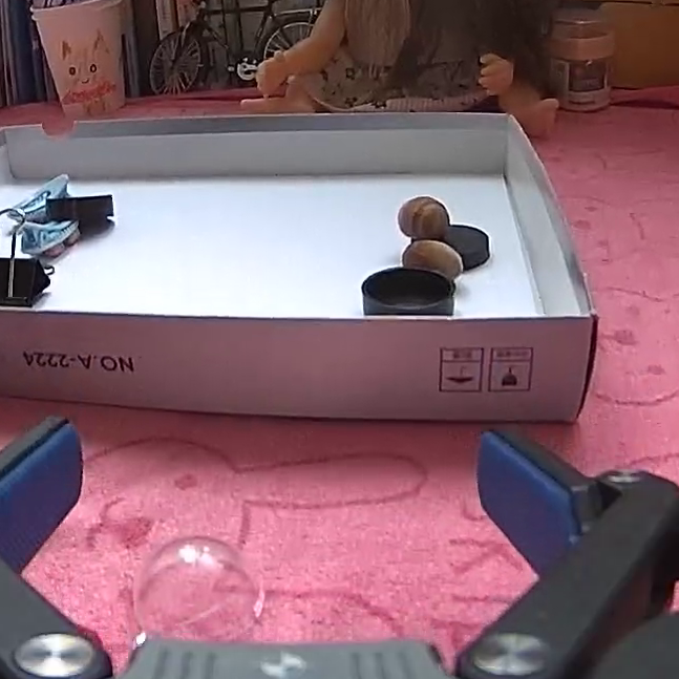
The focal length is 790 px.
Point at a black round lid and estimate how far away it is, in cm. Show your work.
Position in the image: (398, 288)
Edge pixels: (361, 291), (454, 291)
Span in the image = 454 - 361 = 93 px
Physical span ≈ 3.4 cm
Depth = focal length · physical span / span in the image = 790 · 3.4 / 93 = 28.9 cm
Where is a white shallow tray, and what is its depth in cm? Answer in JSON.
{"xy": [316, 197], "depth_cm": 39.4}
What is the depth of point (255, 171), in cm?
43.5
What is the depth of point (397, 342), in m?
0.210
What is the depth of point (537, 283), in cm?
29.0
